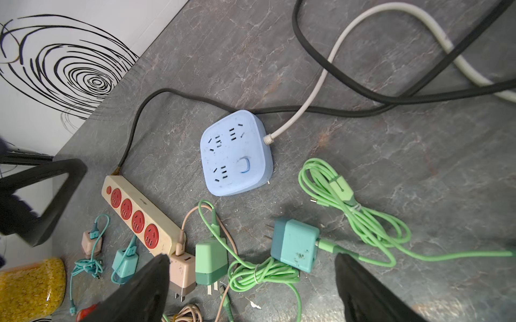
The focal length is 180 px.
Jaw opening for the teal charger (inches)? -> Approx. 1.9 inches.
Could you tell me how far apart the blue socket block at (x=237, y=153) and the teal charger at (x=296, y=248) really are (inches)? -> Approx. 4.9 inches.
